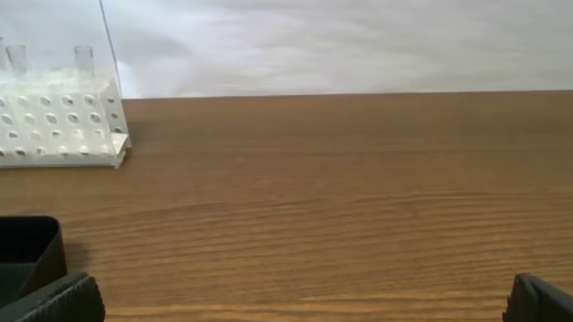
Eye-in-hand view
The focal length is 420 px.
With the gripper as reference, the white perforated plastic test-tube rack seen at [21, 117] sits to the left.
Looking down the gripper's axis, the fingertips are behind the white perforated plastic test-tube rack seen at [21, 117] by 32.1cm.
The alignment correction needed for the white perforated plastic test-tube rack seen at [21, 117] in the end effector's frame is 29.3cm left and 7.9cm down.
